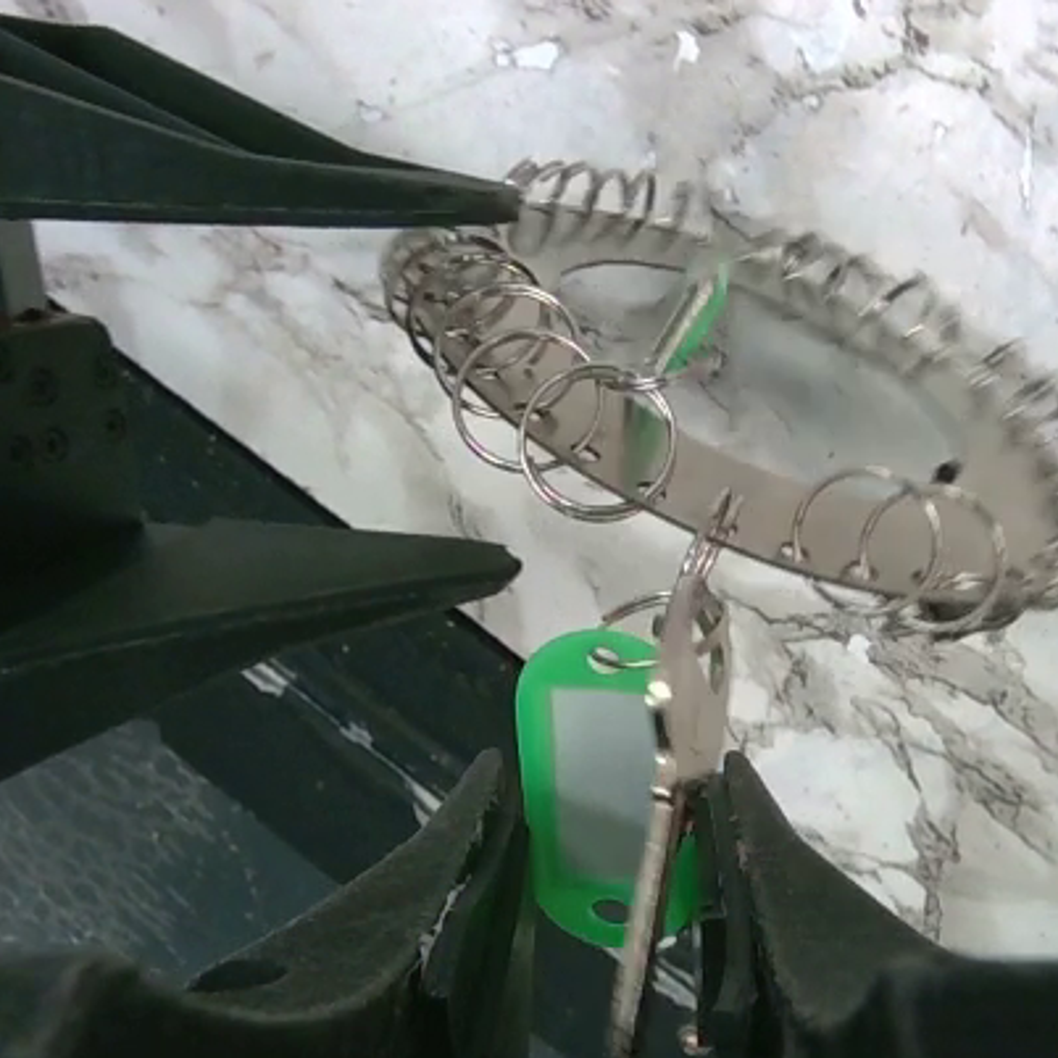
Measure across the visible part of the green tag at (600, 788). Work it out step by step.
Physical span ≈ 1.5 cm
Opposite edges: (522, 788), (648, 788)
Span in pixels = 648 − 522 = 126 px
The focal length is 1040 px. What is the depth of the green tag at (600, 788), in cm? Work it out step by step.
Distance from the camera = focal length × physical span / span in pixels = 1040 × 1.5 / 126 = 12.4 cm
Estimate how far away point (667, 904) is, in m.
0.126
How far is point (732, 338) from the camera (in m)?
0.283
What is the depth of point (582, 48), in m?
0.270
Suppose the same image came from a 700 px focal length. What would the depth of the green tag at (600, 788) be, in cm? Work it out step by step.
Distance from the camera = focal length × physical span / span in pixels = 700 × 1.5 / 126 = 8.3 cm
